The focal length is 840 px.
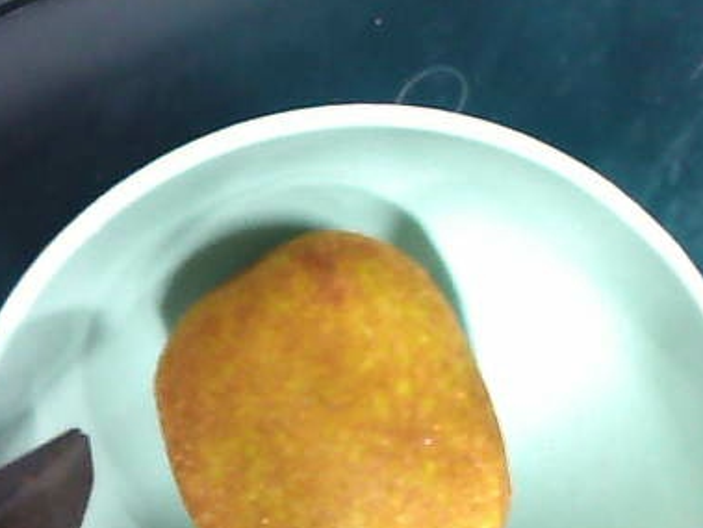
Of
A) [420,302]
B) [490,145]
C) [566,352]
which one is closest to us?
[490,145]

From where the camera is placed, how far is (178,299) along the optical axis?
16.9 cm

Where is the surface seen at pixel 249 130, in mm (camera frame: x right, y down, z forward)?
(-15, -20, 128)

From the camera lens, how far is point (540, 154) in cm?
12.8

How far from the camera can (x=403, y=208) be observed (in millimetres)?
172

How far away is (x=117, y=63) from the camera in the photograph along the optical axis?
0.179 meters

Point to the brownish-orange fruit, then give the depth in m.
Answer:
(332,434), 0.137 m

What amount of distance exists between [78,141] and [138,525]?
8.0cm

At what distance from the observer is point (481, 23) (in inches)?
7.07

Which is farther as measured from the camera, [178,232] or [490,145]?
[178,232]

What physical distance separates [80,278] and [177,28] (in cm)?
6.6

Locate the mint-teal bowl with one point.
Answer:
(598, 338)

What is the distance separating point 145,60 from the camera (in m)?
0.179

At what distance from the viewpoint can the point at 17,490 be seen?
0.347ft

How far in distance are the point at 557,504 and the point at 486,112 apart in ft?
0.276

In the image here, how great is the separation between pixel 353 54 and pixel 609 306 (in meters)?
0.075

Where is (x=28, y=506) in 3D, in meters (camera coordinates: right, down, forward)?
(-0.040, 0.030, 0.108)

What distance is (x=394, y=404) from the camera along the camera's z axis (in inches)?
5.52

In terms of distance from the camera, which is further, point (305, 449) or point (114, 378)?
point (114, 378)
